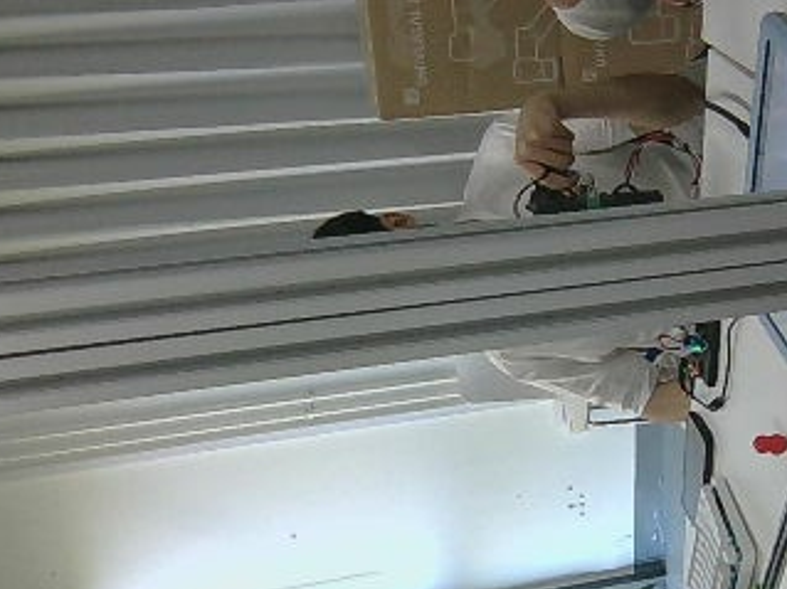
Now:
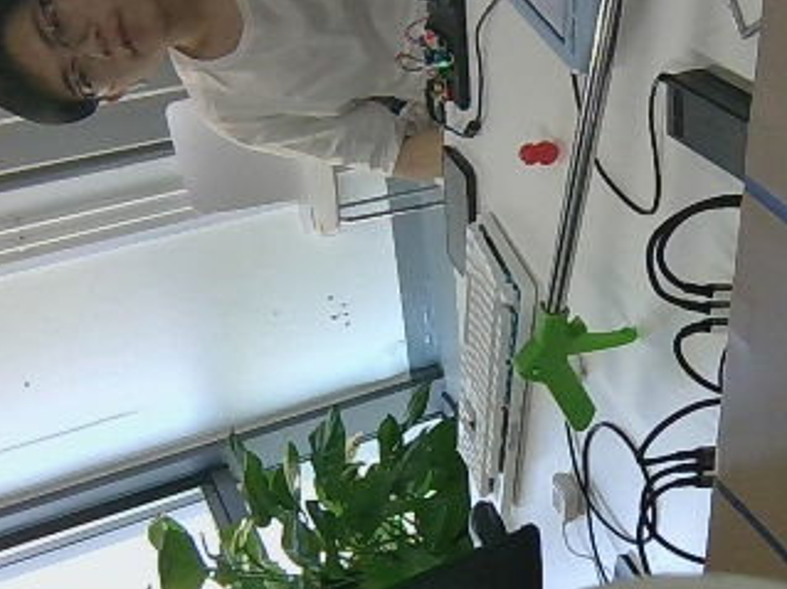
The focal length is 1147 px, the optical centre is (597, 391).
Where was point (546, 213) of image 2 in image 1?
[773, 491]
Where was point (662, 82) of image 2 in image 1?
out of view
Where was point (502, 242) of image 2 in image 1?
[730, 507]
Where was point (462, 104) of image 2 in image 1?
[709, 382]
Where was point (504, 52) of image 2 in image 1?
[750, 352]
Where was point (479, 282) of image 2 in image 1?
[706, 538]
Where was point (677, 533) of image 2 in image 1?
out of view
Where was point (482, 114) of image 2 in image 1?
[725, 394]
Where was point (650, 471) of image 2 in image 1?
out of view
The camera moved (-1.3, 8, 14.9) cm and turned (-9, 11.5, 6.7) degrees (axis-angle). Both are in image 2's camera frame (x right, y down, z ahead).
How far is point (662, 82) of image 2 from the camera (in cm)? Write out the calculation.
Same point in image 1: out of view, so can't triangulate
Depth by eye ≈ 85.1 cm
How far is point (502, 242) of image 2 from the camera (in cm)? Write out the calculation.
Same point in image 1: (730, 507)
Lens distortion: small
With the camera's turn undone = (730, 507) rotated by (9, -11.5, -6.7) degrees = (501, 323)
Parallax in y = 323 - 242 = 81 px
Pixels from centre = 323 - 391 = -68 px
Depth = (focal length × move down - pixels from centre × move ahead) / parallax = (1147 × 8 - (-68) × 14.9) / 81 = (9176 - (-1013.2)) / 81 = 10189.2 / 81 = 125.8 cm
